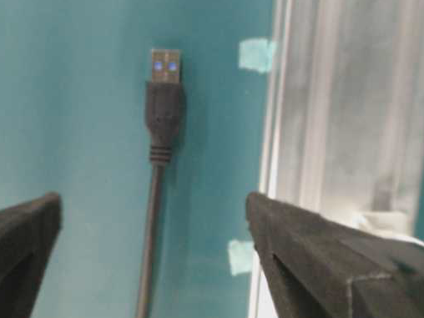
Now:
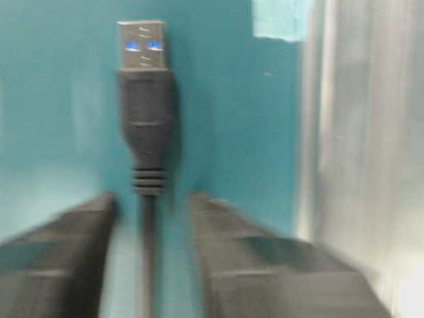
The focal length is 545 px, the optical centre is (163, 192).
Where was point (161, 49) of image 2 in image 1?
[178, 70]
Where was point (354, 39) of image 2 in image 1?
[299, 72]
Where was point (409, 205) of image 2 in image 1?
[330, 182]
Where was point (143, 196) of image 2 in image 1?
[156, 166]
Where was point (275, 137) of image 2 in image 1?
[248, 135]
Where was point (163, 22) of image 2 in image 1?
[181, 52]
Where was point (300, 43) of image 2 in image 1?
[268, 73]
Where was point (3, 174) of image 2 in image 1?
[59, 146]
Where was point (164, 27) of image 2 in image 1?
[181, 55]
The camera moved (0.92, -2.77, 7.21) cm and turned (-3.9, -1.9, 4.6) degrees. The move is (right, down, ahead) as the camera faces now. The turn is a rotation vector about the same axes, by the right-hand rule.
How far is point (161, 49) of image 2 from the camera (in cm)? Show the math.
In image 1: (178, 70)
Lens distortion: small
With the camera's turn undone = (178, 70) rotated by (3.9, 1.9, -4.6) degrees = (185, 29)
Disparity in x = 185 - 161 = 24 px
Pixels from centre = 185 - 163 = 22 px
Depth = (focal length * move right - pixels from centre * move ahead) / disparity = (545 * 0.92 - 22 * 7.21) / 24 = (501.4 - 158.62) / 24 = 342.78 / 24 = 14.3 cm
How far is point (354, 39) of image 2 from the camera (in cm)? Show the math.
In image 1: (299, 72)
Lens distortion: small
With the camera's turn undone = (299, 72) rotated by (3.9, 1.9, -4.6) degrees = (309, 20)
Disparity in x = 309 - 354 = -45 px
Pixels from centre = 309 - 163 = 146 px
Depth = (focal length * move right - pixels from centre * move ahead) / disparity = (545 * 0.92 - 146 * 7.21) / (-45) = (501.4 - 1052.66) / (-45) = -551.26 / (-45) = 12.3 cm
